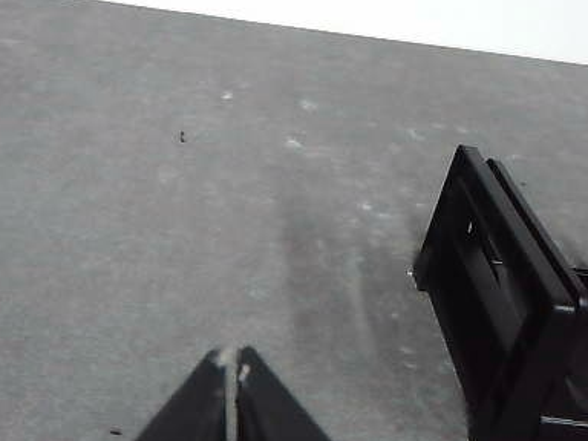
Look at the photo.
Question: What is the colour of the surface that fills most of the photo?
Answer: The surface is grey.

Question: How far away does the spot at pixel (74, 137) sit from the point where this was shot? No need to be exact.
Answer: Around 44 centimetres

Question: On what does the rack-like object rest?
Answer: On the flat, marked surface

Question: Which has the larger depth value, the rack located at (519, 326) or the spot at pixel (446, 207)?
Answer: The spot at pixel (446, 207)

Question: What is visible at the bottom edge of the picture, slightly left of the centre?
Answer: It appears to be the dark, blurry fingers of the gripper.

